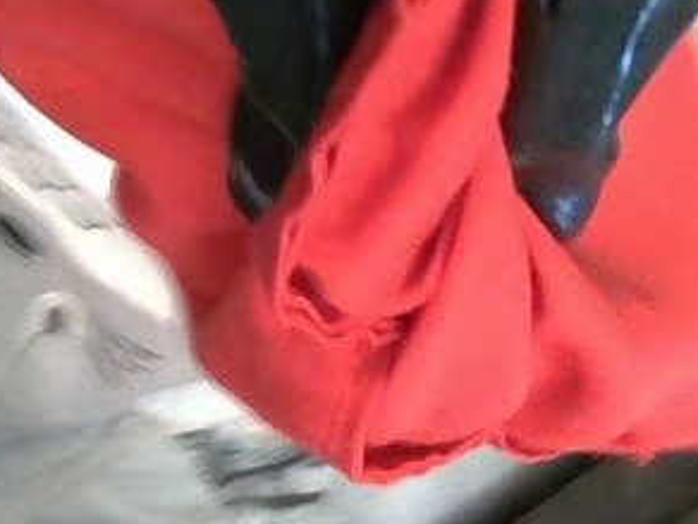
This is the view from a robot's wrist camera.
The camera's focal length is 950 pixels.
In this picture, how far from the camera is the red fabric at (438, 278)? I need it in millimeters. 69 mm
